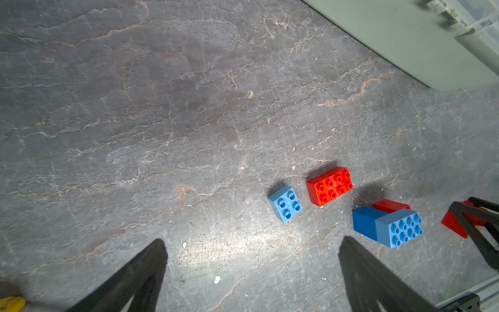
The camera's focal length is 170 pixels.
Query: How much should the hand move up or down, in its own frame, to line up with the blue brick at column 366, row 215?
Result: 0.112 m down
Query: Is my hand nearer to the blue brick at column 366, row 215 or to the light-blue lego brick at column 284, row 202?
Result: the light-blue lego brick
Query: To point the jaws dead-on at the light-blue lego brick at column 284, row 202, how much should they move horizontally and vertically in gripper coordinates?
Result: 0.043 m to the right and 0.063 m down
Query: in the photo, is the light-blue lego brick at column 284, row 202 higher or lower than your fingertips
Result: higher
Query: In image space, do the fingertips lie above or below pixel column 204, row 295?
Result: above
